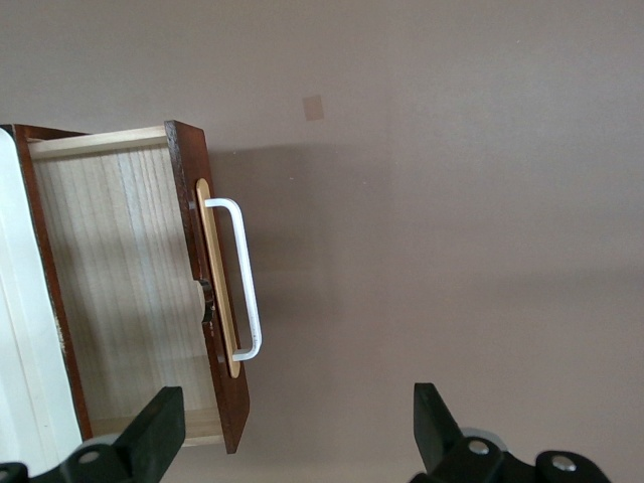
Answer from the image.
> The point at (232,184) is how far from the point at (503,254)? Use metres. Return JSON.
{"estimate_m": 0.375}
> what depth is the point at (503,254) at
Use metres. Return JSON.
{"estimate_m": 0.522}
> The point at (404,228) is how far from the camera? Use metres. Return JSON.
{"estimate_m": 0.523}
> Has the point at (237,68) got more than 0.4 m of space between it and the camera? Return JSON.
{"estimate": true}
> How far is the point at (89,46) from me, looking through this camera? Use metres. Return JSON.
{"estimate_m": 0.495}
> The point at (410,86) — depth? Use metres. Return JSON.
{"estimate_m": 0.483}
